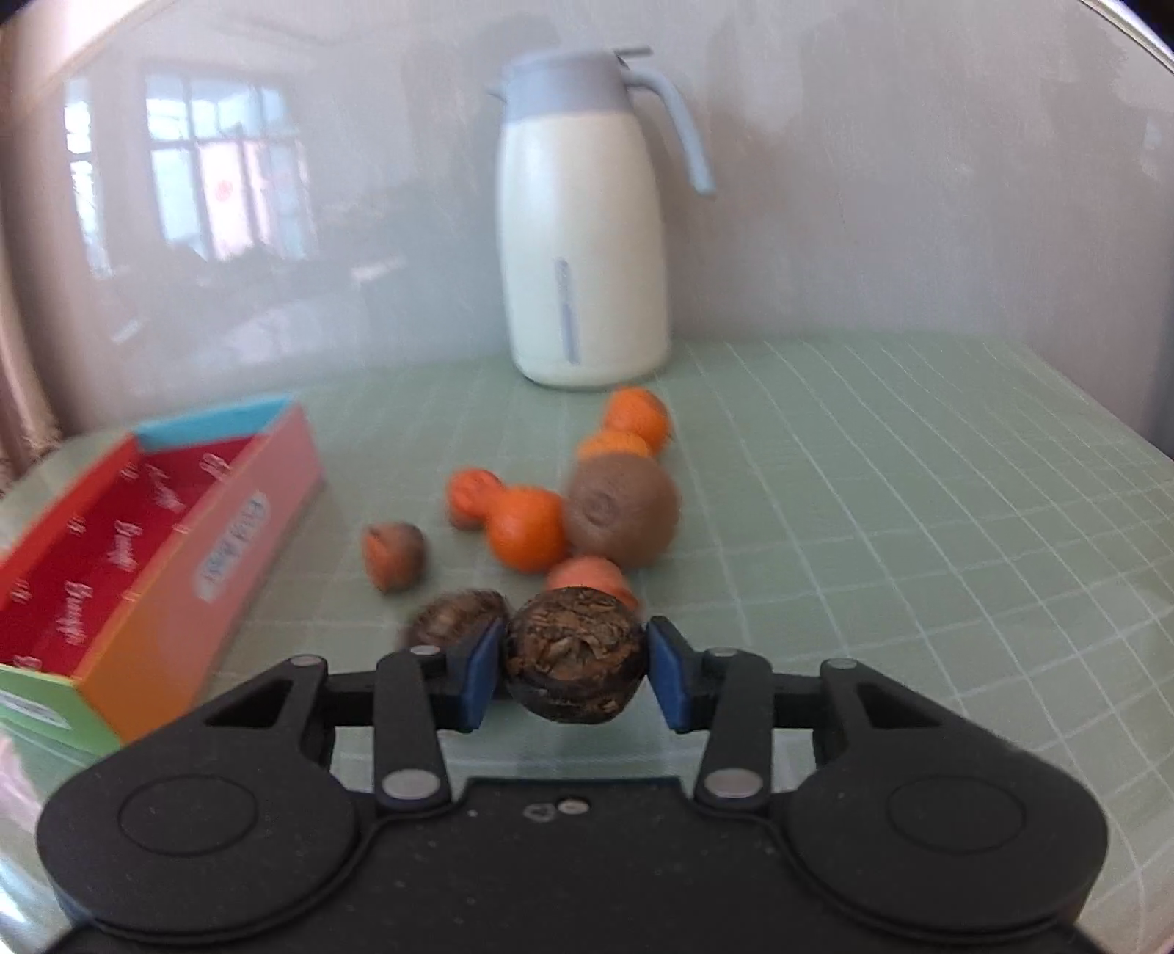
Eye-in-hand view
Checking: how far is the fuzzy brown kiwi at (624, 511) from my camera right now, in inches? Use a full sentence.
The fuzzy brown kiwi at (624, 511) is at a depth of 7.9 in.
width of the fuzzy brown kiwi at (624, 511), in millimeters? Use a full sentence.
The fuzzy brown kiwi at (624, 511) is approximately 46 mm in width.
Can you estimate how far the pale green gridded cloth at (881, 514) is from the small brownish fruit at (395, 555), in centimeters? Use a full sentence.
The distance separating the small brownish fruit at (395, 555) and the pale green gridded cloth at (881, 514) is roughly 23.7 cm.
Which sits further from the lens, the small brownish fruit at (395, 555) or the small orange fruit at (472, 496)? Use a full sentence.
Out of the small orange fruit at (472, 496) and the small brownish fruit at (395, 555), the one further from the camera is the small orange fruit.
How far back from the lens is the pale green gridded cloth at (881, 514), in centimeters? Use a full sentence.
The pale green gridded cloth at (881, 514) has a depth from the camera of 25.0 cm.
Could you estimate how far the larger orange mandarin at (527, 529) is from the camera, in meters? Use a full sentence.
The range from the camera to the larger orange mandarin at (527, 529) is 0.226 m.
